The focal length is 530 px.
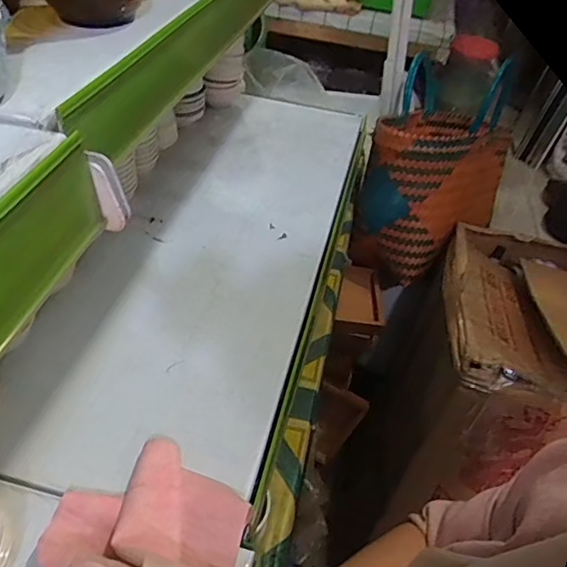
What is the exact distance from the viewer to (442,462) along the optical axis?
2.892 ft

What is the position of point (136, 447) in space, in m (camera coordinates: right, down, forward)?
(-0.140, 0.157, 0.510)

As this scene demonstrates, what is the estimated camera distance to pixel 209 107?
1.007m

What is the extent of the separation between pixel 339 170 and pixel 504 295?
0.387 meters

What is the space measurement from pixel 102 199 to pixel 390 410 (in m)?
0.939

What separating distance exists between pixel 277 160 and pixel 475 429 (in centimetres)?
53.7

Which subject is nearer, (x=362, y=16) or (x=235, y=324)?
(x=235, y=324)

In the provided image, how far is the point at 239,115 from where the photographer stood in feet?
3.307

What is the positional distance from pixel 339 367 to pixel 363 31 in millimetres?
1417

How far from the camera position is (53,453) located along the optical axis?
1.624 ft

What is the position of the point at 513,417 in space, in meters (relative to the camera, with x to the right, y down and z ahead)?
(0.346, 0.202, 0.806)

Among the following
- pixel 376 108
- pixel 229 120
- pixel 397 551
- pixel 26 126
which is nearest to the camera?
pixel 26 126

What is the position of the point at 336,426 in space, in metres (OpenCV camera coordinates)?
(0.109, 0.295, 1.101)

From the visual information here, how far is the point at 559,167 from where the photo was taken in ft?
8.576

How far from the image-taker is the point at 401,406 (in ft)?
3.533

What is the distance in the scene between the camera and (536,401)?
2.583ft

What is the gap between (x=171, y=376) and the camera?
0.568 metres

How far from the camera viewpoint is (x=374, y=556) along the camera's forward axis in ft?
1.401

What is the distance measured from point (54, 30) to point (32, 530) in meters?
0.385

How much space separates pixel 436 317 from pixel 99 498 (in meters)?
0.686

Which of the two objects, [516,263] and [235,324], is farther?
[516,263]

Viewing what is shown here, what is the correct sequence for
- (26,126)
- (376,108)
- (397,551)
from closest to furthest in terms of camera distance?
(26,126) → (397,551) → (376,108)

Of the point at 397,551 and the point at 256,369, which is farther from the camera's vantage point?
the point at 256,369
